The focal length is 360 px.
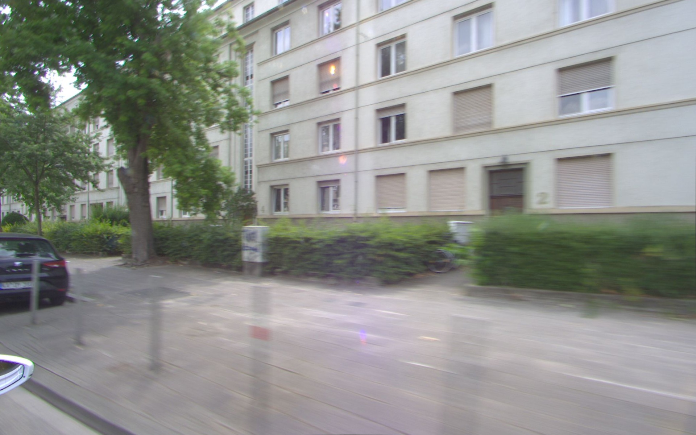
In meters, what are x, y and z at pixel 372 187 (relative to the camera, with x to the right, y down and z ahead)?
(1.12, -1.68, 16.86)

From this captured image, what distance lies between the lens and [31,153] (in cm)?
1785

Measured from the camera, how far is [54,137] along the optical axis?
67.9 feet

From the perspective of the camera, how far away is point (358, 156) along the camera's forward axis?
17.3 m

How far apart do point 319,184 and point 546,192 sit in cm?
1080

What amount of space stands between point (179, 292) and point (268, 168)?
1434 centimetres

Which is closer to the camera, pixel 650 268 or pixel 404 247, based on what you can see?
pixel 650 268

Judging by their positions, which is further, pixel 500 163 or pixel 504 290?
pixel 500 163

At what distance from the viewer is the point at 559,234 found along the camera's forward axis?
6.18 metres

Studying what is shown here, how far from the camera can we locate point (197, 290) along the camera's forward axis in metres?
8.08

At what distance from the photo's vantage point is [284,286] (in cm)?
831

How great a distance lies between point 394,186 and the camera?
1635 centimetres

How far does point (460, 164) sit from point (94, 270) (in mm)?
13658

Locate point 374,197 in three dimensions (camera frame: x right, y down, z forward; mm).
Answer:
(1213, -1210, 16799)

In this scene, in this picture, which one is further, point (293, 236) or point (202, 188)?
point (202, 188)

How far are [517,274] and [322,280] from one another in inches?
175

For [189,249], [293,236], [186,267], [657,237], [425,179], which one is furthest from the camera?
[425,179]

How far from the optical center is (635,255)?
5.76 m

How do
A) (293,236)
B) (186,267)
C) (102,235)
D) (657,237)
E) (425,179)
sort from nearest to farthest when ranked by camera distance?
(657,237), (293,236), (186,267), (425,179), (102,235)

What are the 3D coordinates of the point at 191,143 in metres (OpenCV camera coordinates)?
(-5.82, -2.86, 13.17)

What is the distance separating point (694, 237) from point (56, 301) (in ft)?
37.7

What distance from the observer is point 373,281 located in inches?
317

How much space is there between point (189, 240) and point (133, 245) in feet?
14.5
